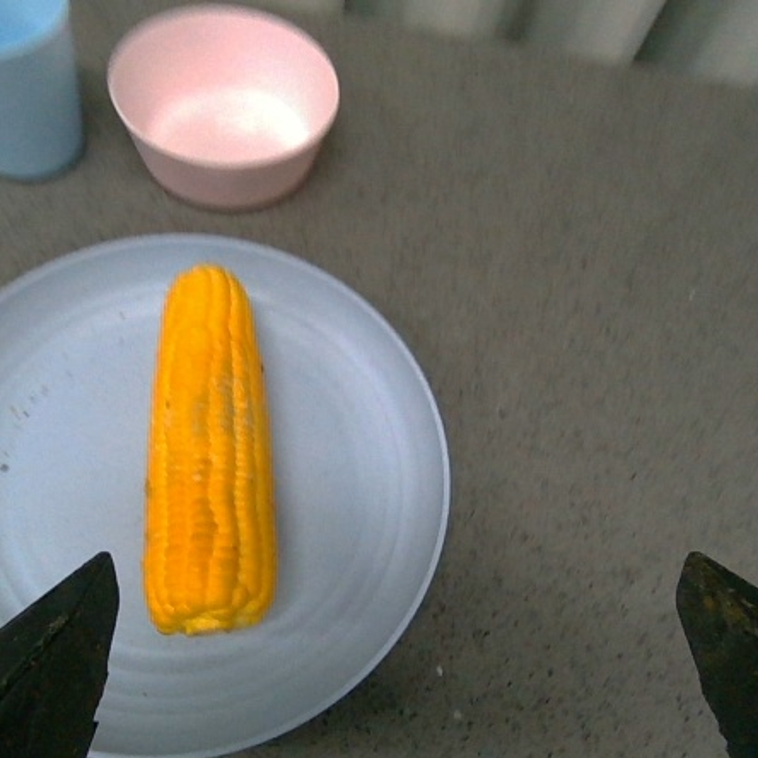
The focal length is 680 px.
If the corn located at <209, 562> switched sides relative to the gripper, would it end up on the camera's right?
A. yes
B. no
A. yes
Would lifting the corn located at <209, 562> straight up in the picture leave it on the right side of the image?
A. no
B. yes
A. no
